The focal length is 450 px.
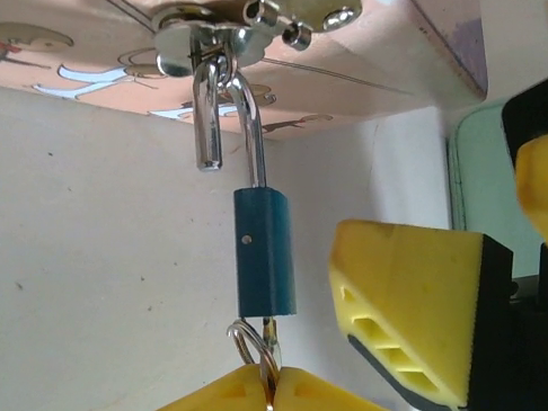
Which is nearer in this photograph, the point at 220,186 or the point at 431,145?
the point at 220,186

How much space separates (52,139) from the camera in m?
0.111

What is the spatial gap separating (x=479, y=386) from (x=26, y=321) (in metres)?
0.125

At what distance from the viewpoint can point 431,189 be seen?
1.467 ft

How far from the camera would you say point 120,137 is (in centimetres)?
12.9

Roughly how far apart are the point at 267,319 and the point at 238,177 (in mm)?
100

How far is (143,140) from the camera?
137mm

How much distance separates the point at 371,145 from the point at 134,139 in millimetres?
210

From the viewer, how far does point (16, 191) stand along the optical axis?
0.334ft

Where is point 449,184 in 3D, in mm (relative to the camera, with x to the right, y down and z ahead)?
(204, -25, 521)

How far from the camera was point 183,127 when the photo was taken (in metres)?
0.152

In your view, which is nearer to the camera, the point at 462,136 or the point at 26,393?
the point at 26,393

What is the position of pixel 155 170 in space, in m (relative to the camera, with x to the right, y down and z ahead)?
(-0.037, -0.011, 0.139)

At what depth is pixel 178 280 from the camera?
142mm

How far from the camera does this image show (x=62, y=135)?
4.48 inches

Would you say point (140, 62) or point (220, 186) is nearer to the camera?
point (140, 62)

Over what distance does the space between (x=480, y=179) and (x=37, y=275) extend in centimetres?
48.8

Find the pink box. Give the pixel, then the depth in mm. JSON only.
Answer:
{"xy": [37, 14], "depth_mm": 72}
